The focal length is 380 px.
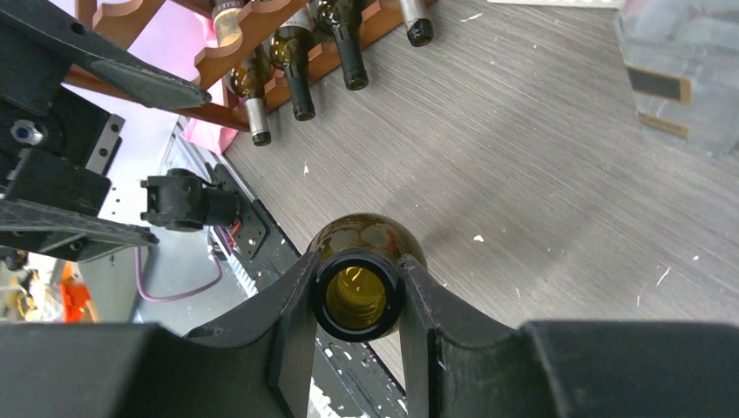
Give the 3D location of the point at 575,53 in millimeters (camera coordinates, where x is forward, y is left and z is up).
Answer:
(344, -194, 148)

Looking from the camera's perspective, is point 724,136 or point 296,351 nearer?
point 296,351

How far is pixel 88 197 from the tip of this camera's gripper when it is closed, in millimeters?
213

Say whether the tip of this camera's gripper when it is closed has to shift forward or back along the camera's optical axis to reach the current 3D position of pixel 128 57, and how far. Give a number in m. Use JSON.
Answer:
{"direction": "forward", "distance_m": 0.081}

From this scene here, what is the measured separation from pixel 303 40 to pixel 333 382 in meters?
0.46

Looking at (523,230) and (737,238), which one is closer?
(737,238)

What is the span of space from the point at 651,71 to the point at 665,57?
0.053ft

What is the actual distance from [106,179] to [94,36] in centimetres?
9.3

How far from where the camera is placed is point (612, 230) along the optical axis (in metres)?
0.32

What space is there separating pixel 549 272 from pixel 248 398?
1.125ft

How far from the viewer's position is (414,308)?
0.320 ft

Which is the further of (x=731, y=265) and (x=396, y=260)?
(x=731, y=265)

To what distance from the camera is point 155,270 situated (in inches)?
32.97

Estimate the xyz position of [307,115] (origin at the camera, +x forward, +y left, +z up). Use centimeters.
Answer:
(51.7, 7.9, 13.5)

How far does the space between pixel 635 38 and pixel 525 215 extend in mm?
213

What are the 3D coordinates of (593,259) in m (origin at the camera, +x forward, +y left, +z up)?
(0.325, -0.198, -0.040)

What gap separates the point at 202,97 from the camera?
24.1cm

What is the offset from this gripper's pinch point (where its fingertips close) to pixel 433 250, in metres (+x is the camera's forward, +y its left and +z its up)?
(0.272, -0.080, -0.023)

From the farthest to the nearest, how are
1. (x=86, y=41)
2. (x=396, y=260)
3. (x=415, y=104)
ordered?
(x=415, y=104)
(x=86, y=41)
(x=396, y=260)

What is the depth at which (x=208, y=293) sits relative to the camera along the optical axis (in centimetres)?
69.5

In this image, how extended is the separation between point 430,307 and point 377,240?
52 mm

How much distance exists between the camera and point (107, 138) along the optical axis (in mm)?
268

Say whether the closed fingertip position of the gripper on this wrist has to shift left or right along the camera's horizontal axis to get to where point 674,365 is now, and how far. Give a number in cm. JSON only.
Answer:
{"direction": "right", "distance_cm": 2.9}

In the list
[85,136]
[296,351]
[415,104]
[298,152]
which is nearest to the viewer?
[296,351]

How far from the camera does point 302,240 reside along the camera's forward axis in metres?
0.55

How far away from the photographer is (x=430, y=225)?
42.6cm

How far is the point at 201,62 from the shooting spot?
46.9 centimetres
